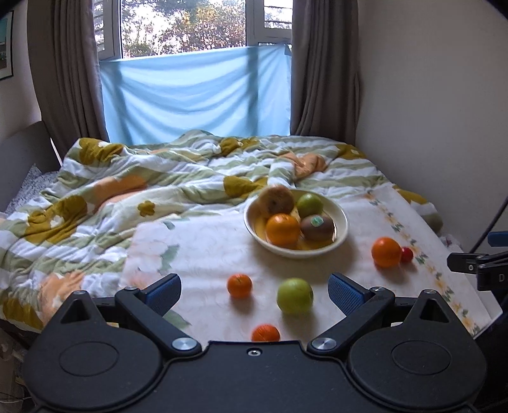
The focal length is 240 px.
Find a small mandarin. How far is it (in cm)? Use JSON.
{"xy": [240, 284], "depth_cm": 32.1}
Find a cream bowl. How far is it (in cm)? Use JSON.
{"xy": [341, 219], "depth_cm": 43.4}
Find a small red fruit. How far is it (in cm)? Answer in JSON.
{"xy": [406, 254], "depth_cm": 36.4}
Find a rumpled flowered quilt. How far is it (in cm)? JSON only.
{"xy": [126, 191], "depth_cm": 85.4}
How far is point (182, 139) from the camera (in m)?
1.258
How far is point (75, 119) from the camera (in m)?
1.046
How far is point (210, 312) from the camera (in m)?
0.314
